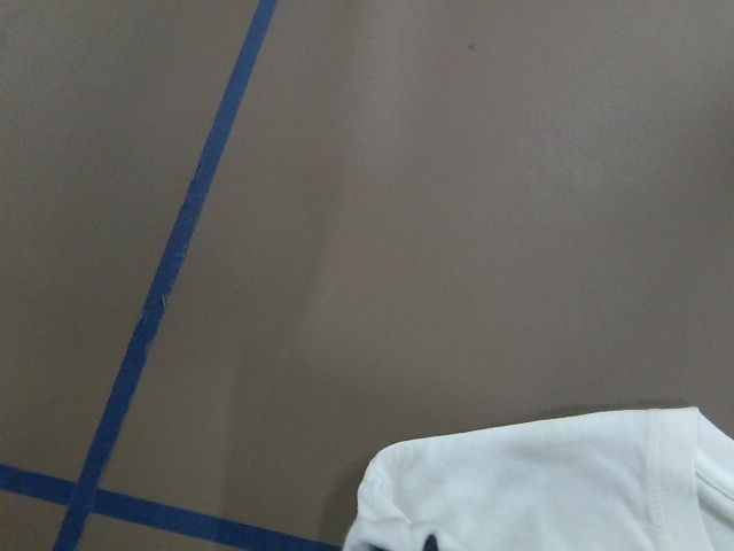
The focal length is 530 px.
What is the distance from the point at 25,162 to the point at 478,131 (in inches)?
9.18

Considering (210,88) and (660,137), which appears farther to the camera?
(660,137)

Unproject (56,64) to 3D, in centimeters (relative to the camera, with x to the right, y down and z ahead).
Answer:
(-16.0, -11.0, 27.3)

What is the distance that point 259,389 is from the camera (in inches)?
9.74

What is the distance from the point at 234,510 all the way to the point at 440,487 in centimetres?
9.1

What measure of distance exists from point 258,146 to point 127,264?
0.289 feet

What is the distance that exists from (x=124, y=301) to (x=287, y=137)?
0.116 metres

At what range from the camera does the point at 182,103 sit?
0.913 ft

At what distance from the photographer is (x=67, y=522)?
223 mm

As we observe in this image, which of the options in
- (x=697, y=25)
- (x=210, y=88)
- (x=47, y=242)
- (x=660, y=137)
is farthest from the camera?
(x=697, y=25)

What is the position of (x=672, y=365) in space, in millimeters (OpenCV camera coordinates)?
(159, 45, 278)

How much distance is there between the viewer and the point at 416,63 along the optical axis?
304 mm

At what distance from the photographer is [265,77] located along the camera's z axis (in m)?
0.289

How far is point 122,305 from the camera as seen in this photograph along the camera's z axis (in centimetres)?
24.8

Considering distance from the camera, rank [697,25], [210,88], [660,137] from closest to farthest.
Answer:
[210,88], [660,137], [697,25]

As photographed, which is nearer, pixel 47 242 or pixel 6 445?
pixel 6 445

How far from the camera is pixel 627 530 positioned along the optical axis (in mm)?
247

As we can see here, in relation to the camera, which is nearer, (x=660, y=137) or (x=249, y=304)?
(x=249, y=304)

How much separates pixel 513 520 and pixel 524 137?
200mm

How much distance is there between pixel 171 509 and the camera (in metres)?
0.230

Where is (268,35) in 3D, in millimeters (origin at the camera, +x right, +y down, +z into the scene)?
(-55, -135, 296)

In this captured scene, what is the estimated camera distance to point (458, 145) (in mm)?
294

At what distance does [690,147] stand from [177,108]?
0.294 meters
